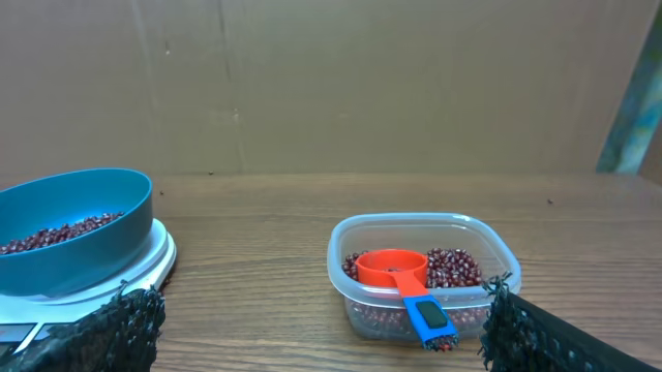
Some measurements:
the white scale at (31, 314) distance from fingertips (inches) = 13.8
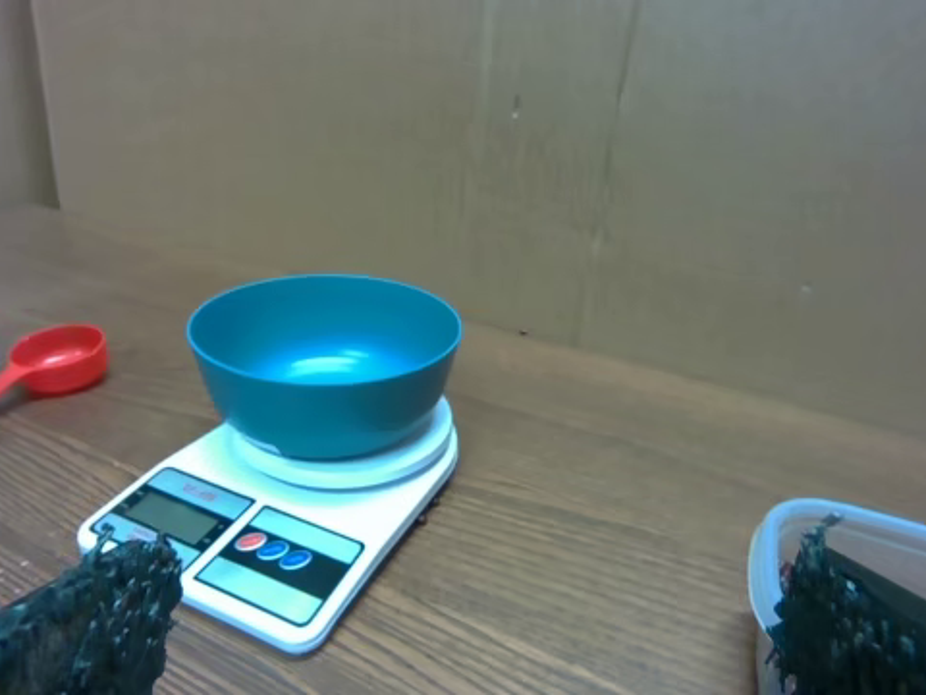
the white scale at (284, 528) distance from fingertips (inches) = 10.9
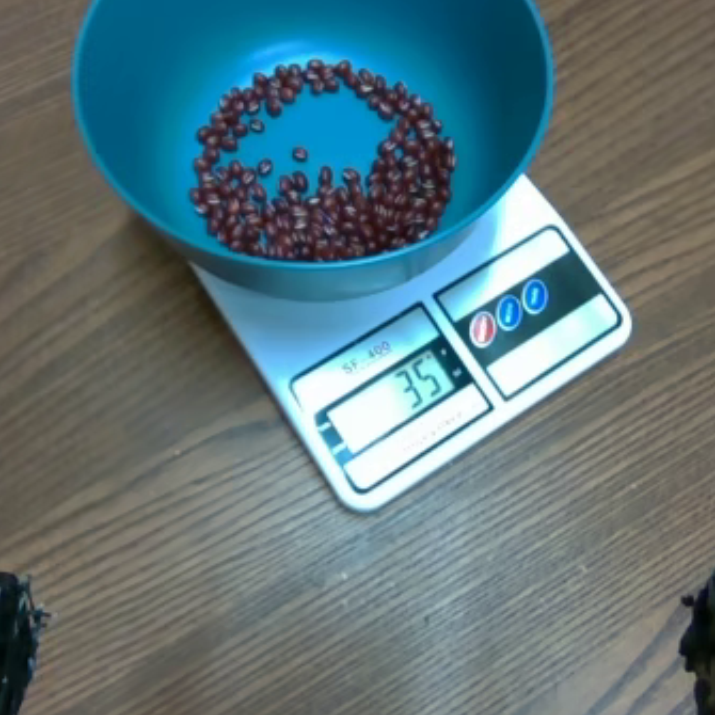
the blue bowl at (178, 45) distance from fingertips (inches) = 10.4
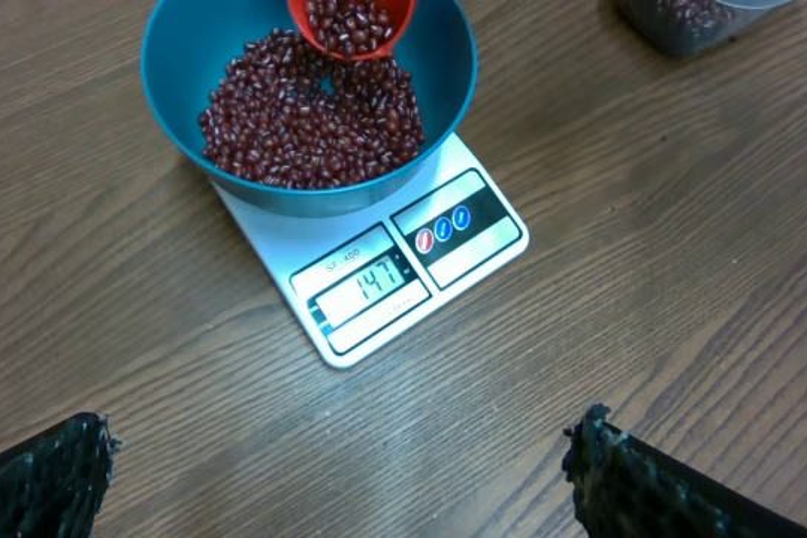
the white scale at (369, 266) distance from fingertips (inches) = 7.9
